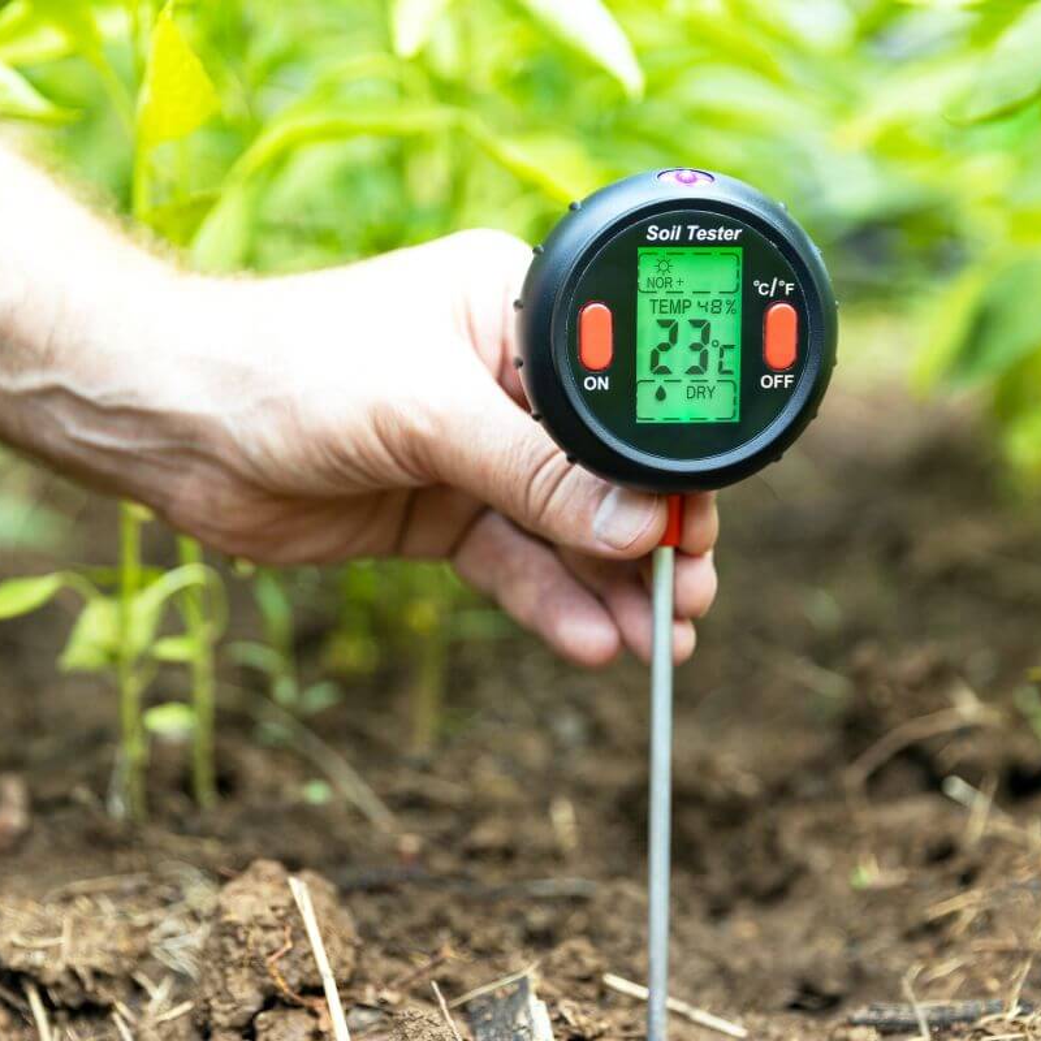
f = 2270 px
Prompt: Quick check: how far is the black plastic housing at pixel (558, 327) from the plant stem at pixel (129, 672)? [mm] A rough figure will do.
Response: 190 mm.

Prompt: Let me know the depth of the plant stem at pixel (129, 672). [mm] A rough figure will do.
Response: 613 mm.

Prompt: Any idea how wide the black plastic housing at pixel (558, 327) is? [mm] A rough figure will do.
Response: 68 mm.

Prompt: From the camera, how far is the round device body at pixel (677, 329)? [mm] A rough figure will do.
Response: 486 mm.

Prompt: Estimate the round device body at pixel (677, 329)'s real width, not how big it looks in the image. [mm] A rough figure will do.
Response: 68 mm.

